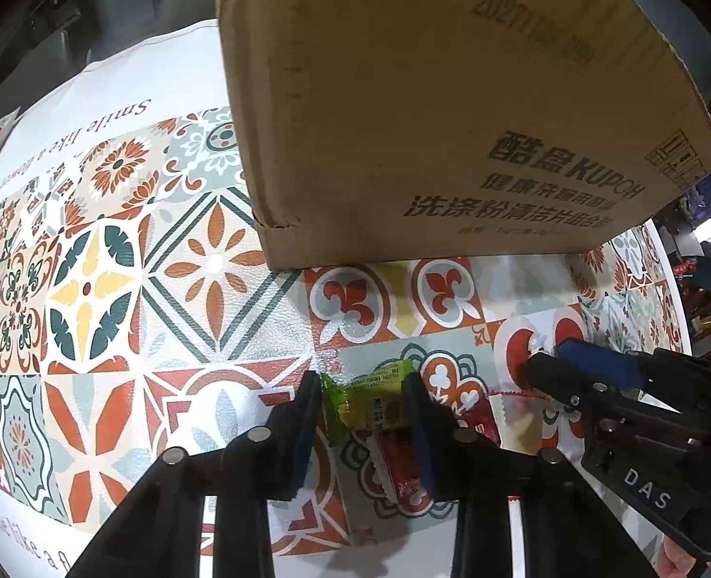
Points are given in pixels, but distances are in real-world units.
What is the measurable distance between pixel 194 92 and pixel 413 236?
0.768 feet

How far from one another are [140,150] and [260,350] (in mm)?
181

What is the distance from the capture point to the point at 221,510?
4.5 centimetres

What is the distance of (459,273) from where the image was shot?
156 mm

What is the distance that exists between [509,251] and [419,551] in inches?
6.87

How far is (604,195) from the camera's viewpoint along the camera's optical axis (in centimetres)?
9.3

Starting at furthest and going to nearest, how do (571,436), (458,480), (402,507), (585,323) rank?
(585,323) → (571,436) → (402,507) → (458,480)

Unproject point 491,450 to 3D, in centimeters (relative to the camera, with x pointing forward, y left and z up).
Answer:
(6.7, -3.8, -4.4)

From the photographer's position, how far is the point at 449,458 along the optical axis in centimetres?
6.8

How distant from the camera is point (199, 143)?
165 millimetres

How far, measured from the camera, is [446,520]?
10.8 centimetres

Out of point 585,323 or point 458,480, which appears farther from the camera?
point 585,323

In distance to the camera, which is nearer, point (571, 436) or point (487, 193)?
point (487, 193)

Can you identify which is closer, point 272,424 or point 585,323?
point 272,424

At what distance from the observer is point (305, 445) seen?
0.079 metres

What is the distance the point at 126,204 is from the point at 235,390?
0.459 feet

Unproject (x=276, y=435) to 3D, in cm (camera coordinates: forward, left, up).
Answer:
(7.7, 2.4, -4.3)

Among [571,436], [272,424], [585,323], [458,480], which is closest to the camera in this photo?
[458,480]

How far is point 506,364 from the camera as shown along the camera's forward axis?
14.2 cm

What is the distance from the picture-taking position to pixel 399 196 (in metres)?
0.091

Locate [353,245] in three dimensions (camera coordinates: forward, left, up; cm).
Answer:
(12.3, 0.1, 1.8)

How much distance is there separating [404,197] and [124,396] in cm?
15.6

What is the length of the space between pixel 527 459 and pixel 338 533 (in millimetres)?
95
